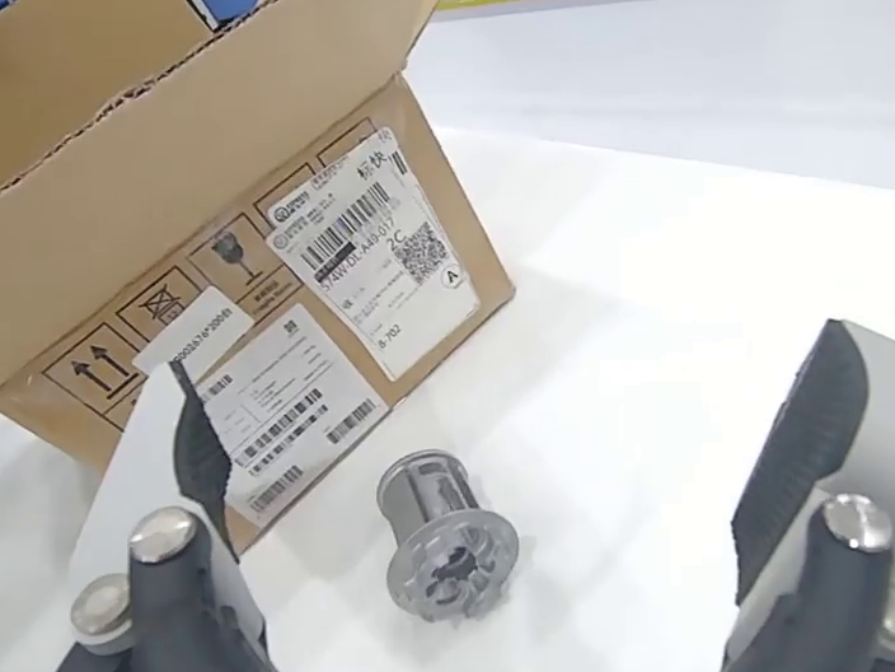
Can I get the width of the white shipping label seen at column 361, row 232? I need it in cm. I'd put it at 7.1 cm.
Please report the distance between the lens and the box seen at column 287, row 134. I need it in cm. Estimated at 26.1 cm.
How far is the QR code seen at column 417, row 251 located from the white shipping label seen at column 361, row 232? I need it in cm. It's about 3.6 cm.
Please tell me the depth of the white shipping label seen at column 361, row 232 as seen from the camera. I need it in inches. Its depth is about 12.3 in.
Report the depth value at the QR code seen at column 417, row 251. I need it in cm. 33.9 cm.
